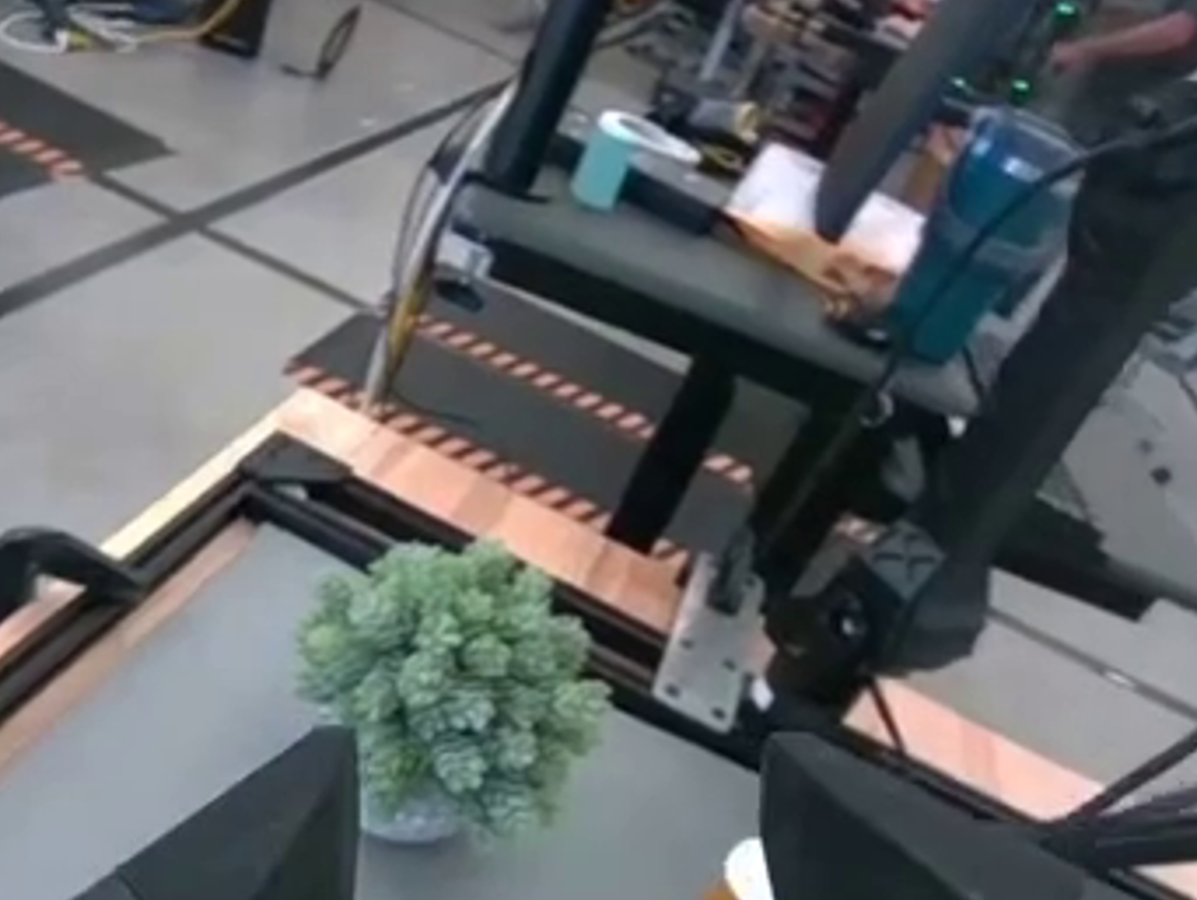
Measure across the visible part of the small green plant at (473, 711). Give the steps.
Real span: about 13.5 cm
Endpoints: (381, 561), (541, 821)
Apparent span = sqrt((541 - 381)^2 + (821 - 561)^2) = 305 px
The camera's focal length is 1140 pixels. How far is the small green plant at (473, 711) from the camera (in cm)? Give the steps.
Distance from the camera = focal length * real span / apparent span = 1140 * 13.5 / 305 = 50.5 cm
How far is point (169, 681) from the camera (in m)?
0.583
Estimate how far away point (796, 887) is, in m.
0.096
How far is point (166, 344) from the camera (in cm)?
248.3
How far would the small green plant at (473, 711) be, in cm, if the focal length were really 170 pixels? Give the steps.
Distance from the camera = focal length * real span / apparent span = 170 * 13.5 / 305 = 7.5 cm
